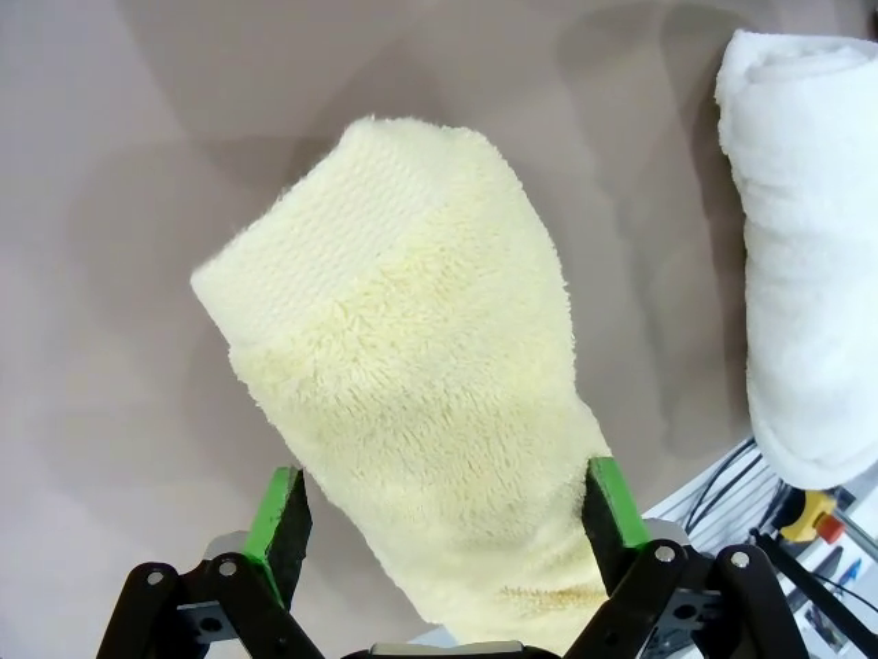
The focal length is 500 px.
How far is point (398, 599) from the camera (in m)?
0.224
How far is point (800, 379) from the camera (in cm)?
17.2
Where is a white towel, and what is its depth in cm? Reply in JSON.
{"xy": [797, 96], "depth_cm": 11.4}
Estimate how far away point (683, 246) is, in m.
0.191
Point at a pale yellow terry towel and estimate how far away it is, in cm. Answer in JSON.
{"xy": [391, 315], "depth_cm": 10.4}
